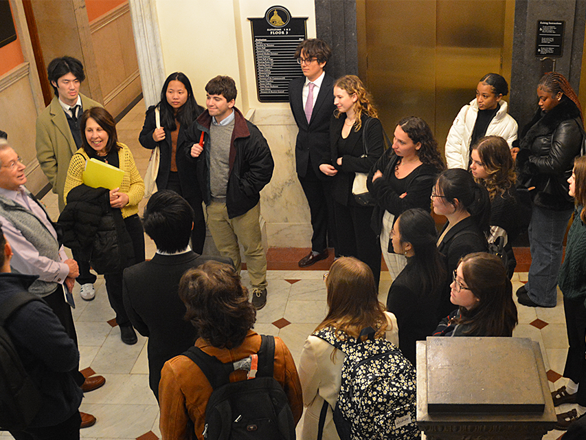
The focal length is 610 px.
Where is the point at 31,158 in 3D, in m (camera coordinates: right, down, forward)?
(-3.37, -0.79, 7.84)

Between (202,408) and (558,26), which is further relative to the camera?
(558,26)

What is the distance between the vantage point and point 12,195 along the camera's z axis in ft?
12.4

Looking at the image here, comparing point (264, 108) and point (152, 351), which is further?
point (264, 108)

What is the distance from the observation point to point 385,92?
609 cm

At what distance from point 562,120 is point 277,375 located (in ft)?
10.3

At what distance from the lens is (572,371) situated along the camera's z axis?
4074mm

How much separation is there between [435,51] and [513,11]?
2.49ft

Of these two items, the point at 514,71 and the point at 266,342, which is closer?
the point at 266,342

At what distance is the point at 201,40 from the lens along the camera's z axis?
5612 mm

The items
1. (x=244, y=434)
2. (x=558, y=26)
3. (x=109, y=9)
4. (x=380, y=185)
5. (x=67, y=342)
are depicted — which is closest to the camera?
(x=244, y=434)

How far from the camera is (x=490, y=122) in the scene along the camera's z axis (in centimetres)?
505

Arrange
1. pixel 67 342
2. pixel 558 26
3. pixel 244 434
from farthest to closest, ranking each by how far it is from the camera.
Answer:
pixel 558 26, pixel 67 342, pixel 244 434

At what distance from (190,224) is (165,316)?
19.7 inches

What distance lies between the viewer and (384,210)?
180 inches

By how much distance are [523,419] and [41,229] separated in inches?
121

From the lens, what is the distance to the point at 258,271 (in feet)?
17.9

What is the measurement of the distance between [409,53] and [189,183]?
2458 mm

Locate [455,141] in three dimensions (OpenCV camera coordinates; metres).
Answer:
(1.38, -0.67, 5.25)

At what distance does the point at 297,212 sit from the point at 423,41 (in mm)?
2061

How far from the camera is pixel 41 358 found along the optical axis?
2974mm

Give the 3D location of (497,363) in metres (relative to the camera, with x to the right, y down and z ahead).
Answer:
(0.71, 0.49, 2.12)

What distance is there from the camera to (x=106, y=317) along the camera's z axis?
5.43 meters
